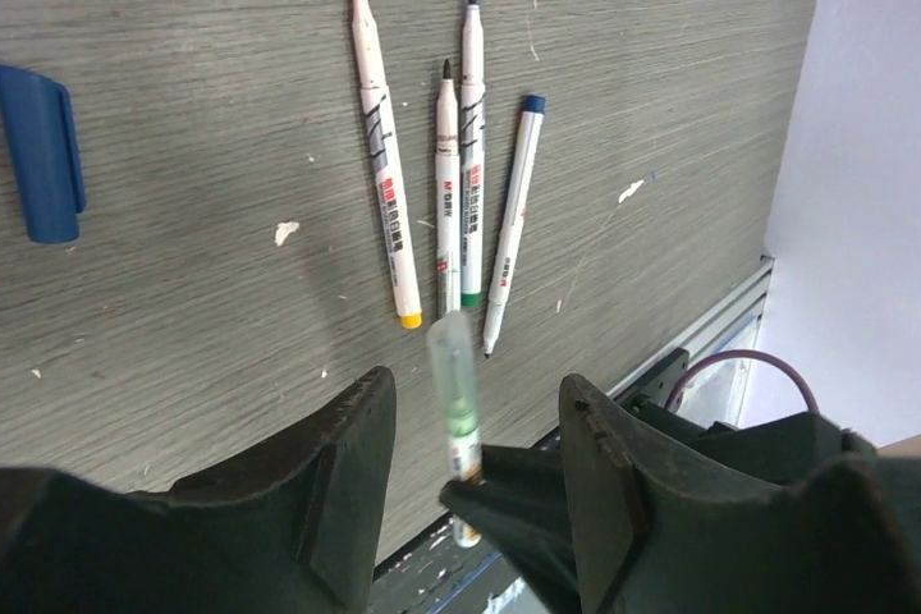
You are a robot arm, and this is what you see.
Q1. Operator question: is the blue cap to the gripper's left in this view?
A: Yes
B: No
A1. A

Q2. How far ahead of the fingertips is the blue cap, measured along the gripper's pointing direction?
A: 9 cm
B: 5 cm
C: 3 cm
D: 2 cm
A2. C

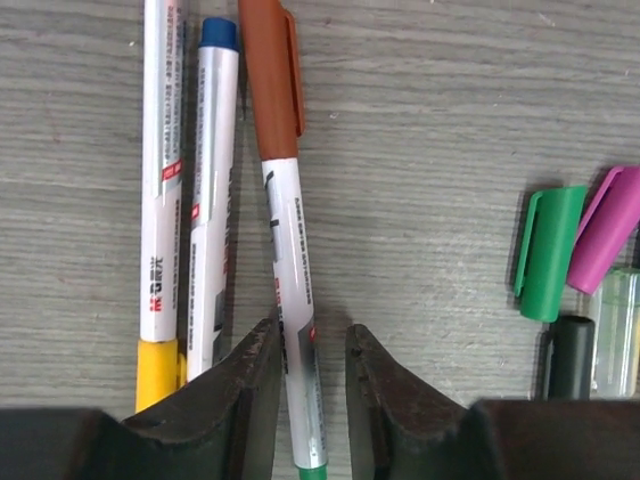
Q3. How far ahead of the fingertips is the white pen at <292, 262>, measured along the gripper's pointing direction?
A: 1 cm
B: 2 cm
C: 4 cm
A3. A

